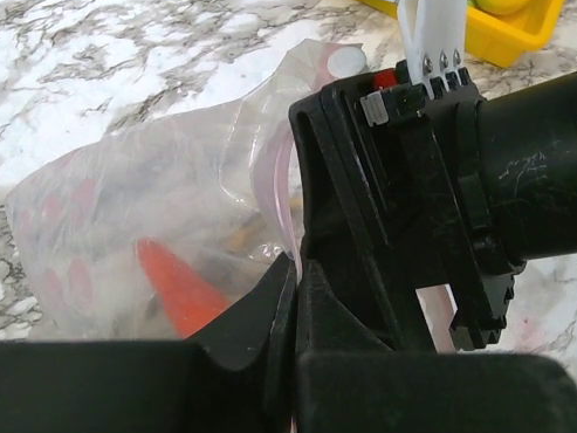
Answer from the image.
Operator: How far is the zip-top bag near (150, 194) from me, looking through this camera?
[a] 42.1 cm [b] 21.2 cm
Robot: [a]
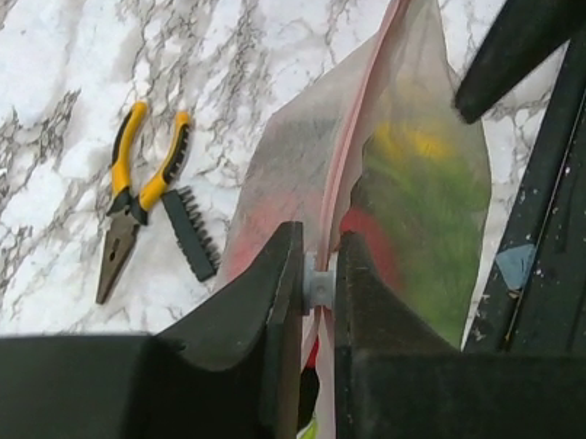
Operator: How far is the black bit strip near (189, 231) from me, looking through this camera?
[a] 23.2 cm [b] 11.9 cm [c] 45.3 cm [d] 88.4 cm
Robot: [c]
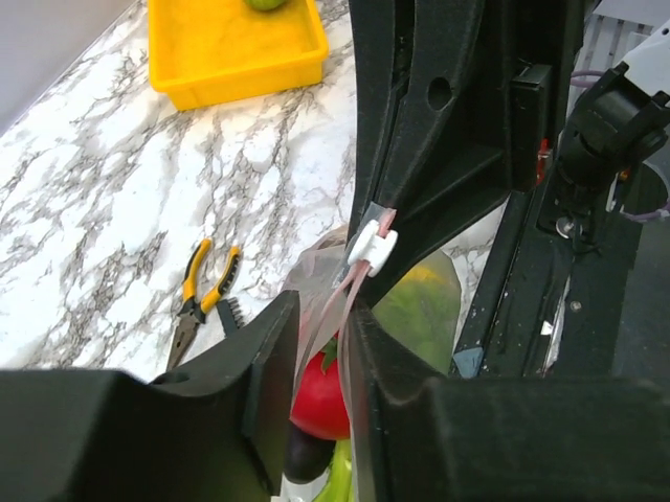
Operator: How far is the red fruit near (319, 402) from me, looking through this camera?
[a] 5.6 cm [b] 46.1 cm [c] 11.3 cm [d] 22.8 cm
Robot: [d]
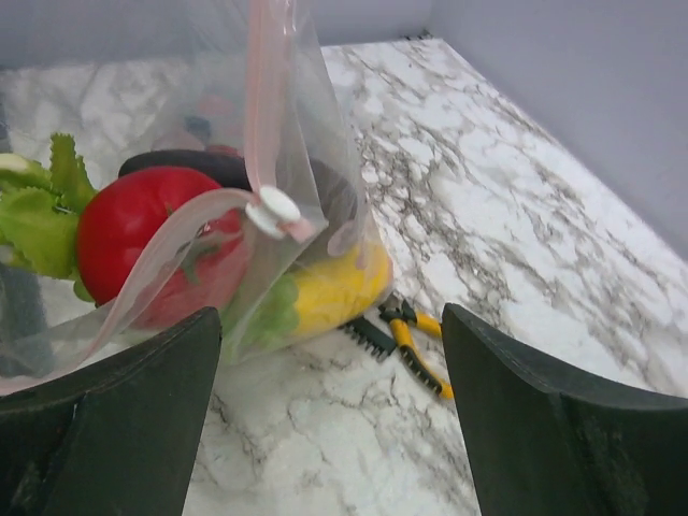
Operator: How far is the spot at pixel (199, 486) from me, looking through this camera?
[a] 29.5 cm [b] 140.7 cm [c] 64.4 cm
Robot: [a]
